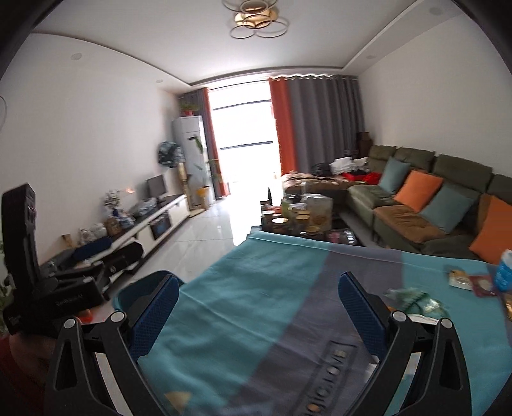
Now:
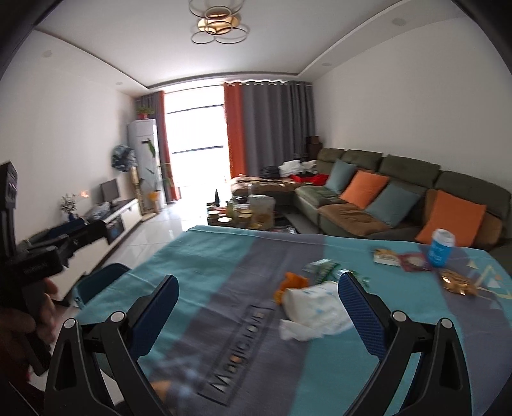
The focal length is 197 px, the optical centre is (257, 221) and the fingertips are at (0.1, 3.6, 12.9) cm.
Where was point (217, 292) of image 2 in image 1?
[291, 324]
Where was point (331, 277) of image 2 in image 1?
[416, 308]
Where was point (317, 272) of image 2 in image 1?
[401, 300]
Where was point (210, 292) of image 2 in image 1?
[282, 322]
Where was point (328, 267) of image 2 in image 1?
[415, 296]
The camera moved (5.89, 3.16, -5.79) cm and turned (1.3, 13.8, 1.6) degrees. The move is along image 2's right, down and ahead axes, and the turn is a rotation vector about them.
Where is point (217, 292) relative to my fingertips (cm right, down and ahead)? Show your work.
Same point in image 1: (291, 324)
Lens distortion: too large to triangulate
Depth by eye ≈ 30.9 cm
Right of the camera ≈ -6.7 cm
Down from the camera ≈ 11.9 cm
From the fingertips = (right, down, depth) − fingertips = (-6.7, 11.9, 30.9) − (0.1, 3.6, 12.9) = (-6.8, 8.3, 18.0) cm
Is that point where the fingertips would close? no
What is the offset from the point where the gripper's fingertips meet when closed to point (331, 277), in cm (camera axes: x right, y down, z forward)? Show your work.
Same point in image 1: (416, 308)
Lens distortion: too large to triangulate
Depth by eye ≈ 30.3 cm
Right of the camera ≈ 12.3 cm
Down from the camera ≈ 9.3 cm
From the fingertips = (right, down, depth) − fingertips = (12.3, 9.3, 30.3) − (0.1, 3.6, 12.9) = (12.2, 5.7, 17.4) cm
Is that point where the fingertips would close? no
